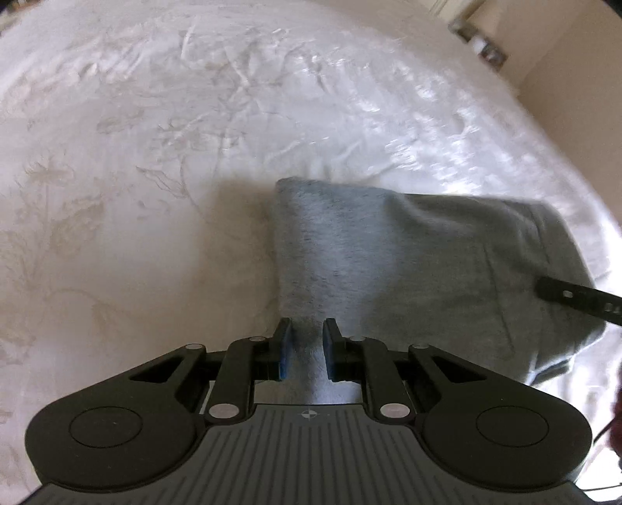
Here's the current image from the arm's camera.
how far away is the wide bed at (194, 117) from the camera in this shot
approx. 237 mm
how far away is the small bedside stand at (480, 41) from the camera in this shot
approx. 933 mm
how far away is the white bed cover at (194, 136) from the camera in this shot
approx. 228 mm
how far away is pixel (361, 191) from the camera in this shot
approx. 221 mm
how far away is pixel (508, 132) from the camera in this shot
approx. 498 mm
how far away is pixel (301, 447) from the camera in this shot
approx. 50 mm
